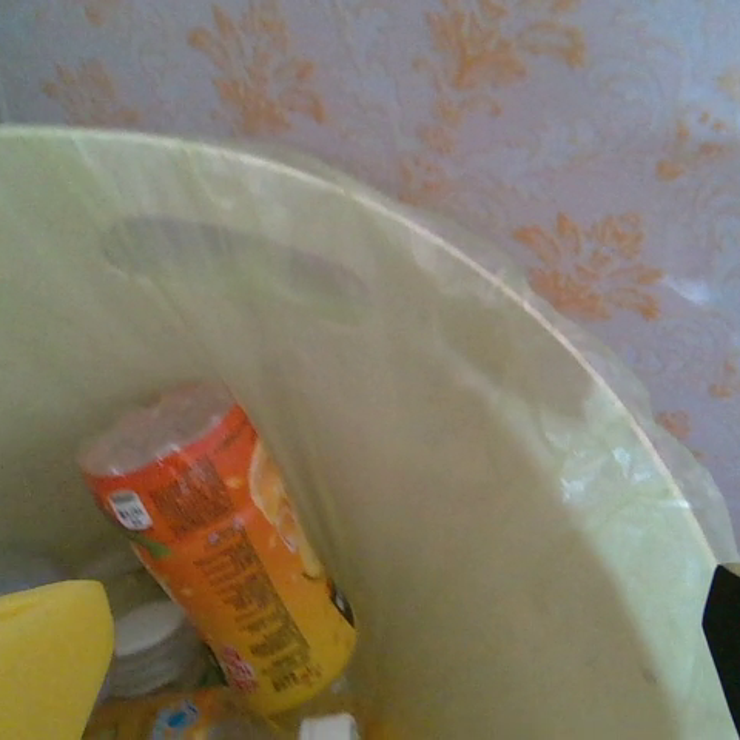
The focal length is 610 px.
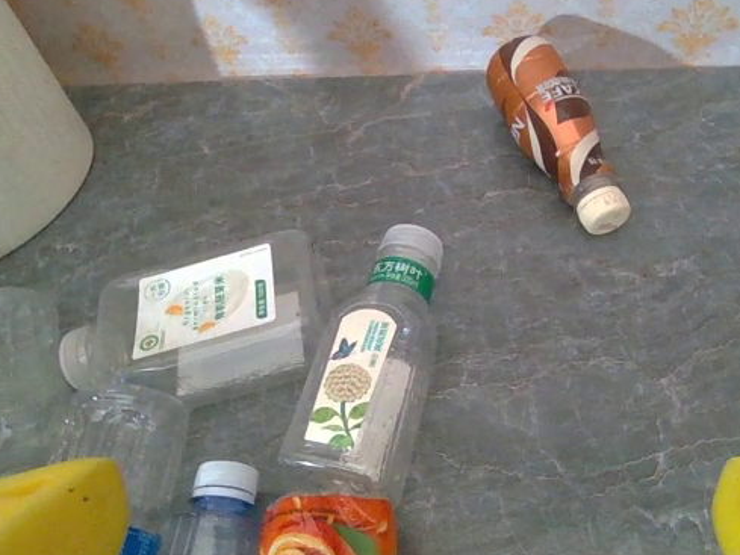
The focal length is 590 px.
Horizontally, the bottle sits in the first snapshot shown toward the left.
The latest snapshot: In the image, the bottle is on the right.
